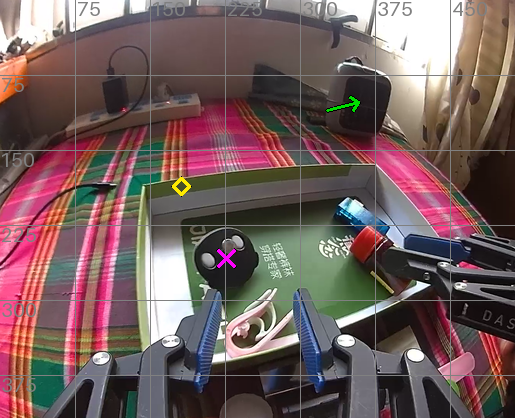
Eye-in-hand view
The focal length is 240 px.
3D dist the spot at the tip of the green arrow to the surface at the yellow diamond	12.9 inches
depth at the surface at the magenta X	6.1 inches
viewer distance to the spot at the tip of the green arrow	13.8 inches
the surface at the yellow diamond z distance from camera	7.6 inches
